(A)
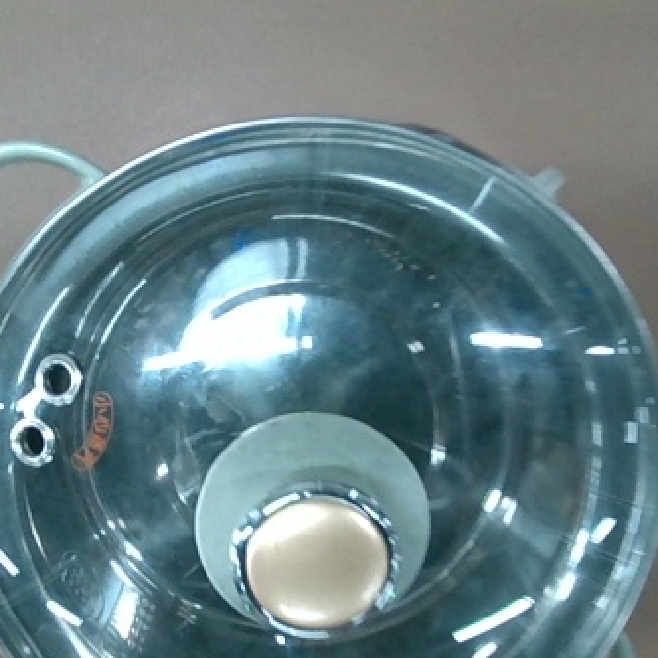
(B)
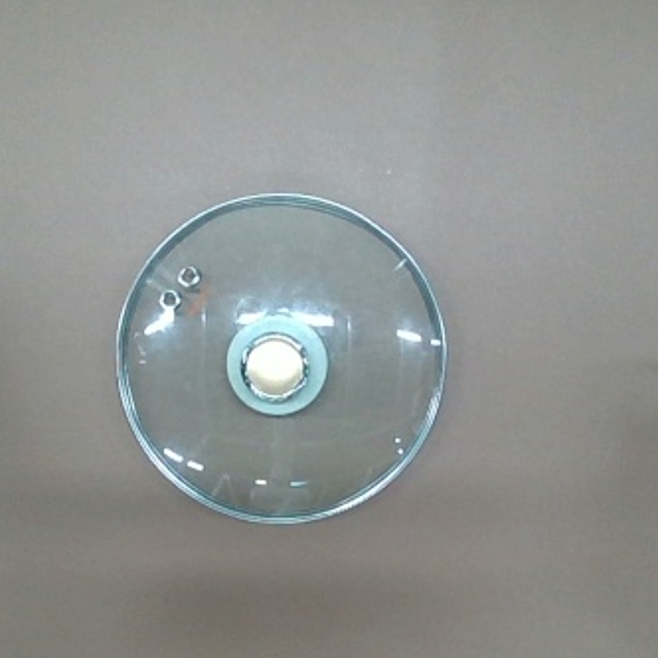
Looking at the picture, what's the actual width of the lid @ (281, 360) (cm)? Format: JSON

{"value_cm": 24}

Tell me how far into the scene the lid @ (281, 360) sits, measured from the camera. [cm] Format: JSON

{"value_cm": 51}

